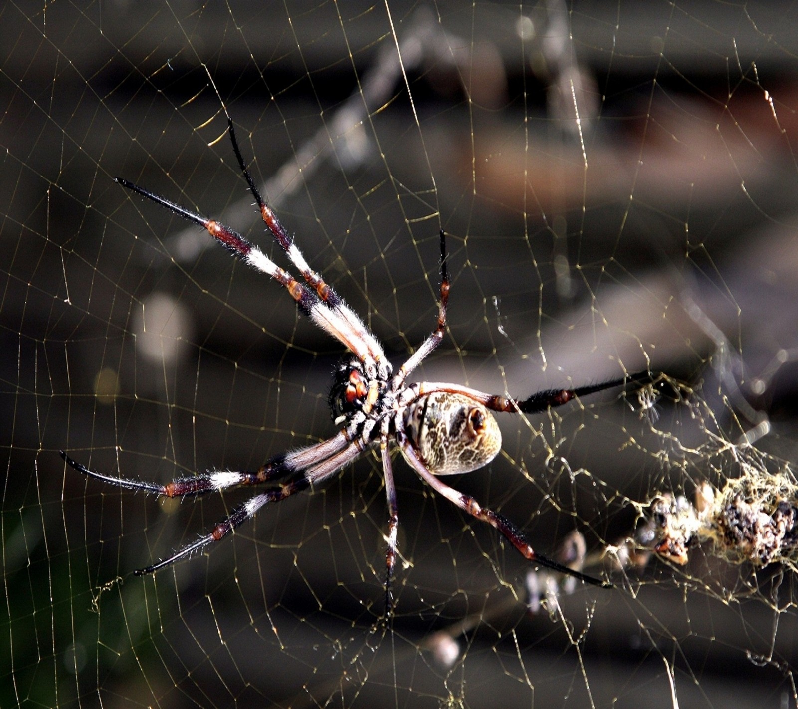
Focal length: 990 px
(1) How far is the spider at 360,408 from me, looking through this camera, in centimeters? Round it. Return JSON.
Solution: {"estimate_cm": 16}
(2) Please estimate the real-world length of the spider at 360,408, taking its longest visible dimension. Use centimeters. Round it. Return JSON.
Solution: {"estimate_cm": 10}
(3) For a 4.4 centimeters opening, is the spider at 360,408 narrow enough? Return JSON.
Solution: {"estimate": false}
